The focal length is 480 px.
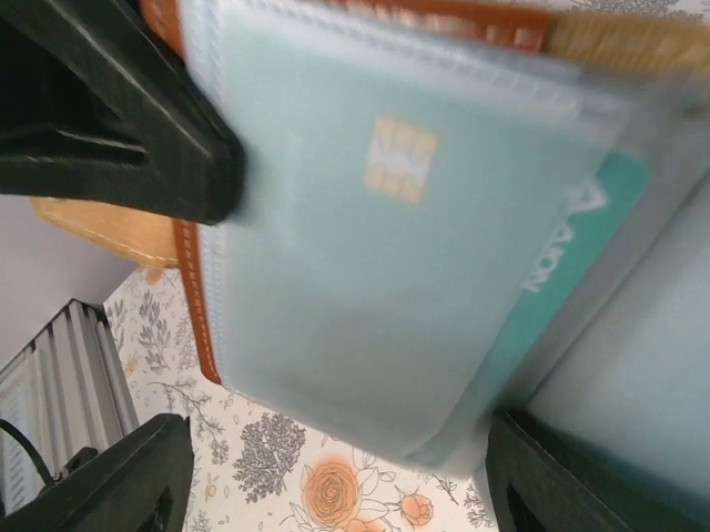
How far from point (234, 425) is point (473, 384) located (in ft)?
1.03

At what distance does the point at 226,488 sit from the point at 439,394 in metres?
0.30

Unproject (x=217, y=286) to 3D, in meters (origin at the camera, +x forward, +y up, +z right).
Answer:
(0.094, -0.004, -0.027)

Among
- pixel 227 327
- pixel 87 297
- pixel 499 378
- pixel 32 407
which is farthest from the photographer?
pixel 87 297

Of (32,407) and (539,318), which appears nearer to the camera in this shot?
(539,318)

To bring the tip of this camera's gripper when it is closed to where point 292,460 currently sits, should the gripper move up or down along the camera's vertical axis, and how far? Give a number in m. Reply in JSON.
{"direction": "down", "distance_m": 0.098}

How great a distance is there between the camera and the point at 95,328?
1.734ft

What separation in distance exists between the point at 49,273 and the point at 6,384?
0.15 meters

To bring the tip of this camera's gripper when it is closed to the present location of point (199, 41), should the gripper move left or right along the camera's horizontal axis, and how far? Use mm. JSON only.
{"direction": "left", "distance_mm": 19}

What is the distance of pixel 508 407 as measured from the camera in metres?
0.09

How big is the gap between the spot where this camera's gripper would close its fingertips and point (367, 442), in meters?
0.02

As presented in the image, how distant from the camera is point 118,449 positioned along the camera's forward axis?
7.4cm

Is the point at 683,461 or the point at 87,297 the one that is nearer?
the point at 683,461

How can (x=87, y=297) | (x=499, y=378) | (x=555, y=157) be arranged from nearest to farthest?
(x=555, y=157), (x=499, y=378), (x=87, y=297)

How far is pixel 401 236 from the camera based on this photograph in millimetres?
69

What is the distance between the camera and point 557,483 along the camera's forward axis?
2.73 inches

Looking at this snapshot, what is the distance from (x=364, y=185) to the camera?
0.215 ft

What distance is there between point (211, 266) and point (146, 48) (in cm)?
3.9

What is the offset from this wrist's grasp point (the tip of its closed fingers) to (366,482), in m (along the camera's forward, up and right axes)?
(0.195, -0.098, 0.009)

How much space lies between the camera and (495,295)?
0.227ft

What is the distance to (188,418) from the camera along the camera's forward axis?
0.38m

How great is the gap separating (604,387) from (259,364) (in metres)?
0.07

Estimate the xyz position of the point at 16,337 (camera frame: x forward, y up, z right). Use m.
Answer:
(0.544, -0.085, -0.404)

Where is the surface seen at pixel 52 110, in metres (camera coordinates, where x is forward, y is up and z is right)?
(0.102, 0.034, -0.067)

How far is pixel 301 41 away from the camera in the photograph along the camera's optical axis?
0.185 ft

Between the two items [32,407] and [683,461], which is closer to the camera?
[683,461]
